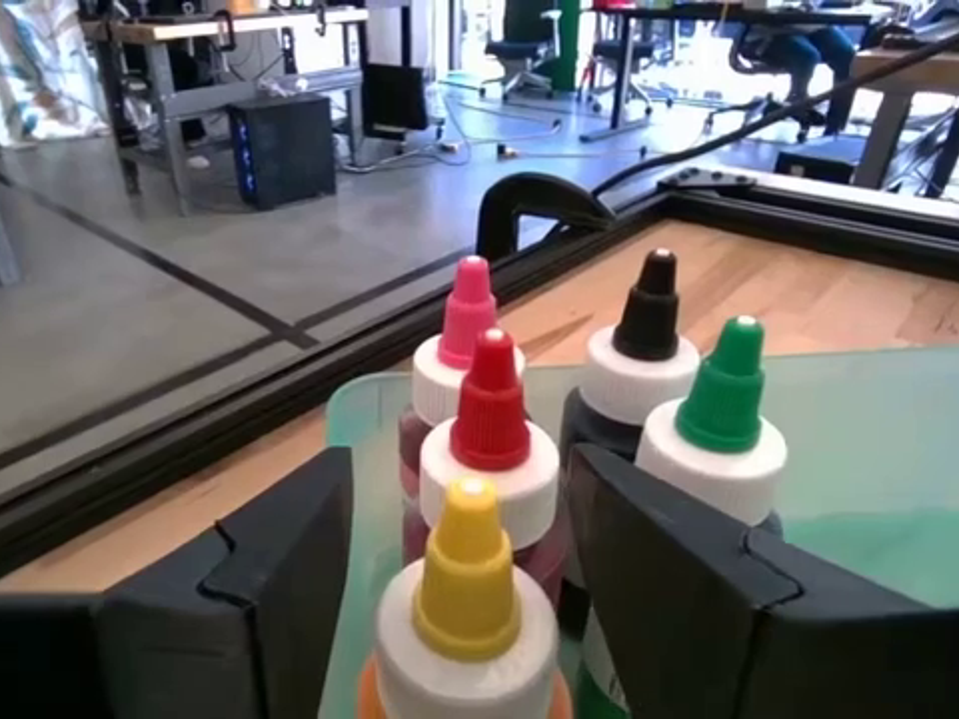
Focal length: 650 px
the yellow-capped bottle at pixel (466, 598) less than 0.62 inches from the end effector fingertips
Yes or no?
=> no
